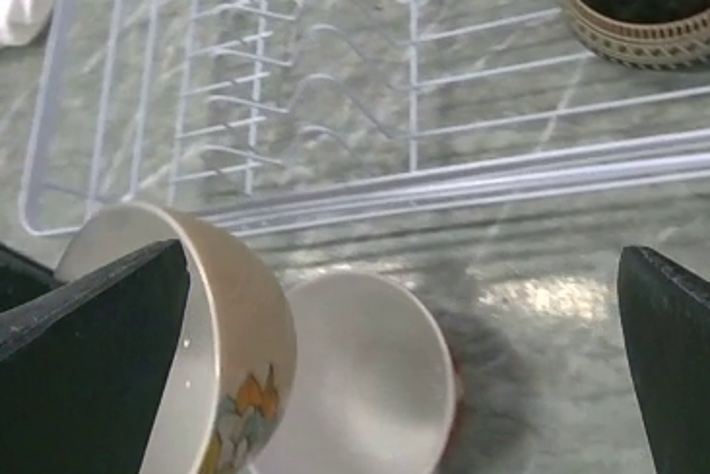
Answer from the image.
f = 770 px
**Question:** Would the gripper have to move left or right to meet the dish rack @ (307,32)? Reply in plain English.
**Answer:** Should be left.

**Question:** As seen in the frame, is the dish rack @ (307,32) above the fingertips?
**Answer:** Yes.

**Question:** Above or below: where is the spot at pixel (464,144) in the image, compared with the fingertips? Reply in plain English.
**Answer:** The spot at pixel (464,144) appears above the fingertips in the image.

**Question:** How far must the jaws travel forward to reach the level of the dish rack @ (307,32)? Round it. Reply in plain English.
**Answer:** About 0.32 m.

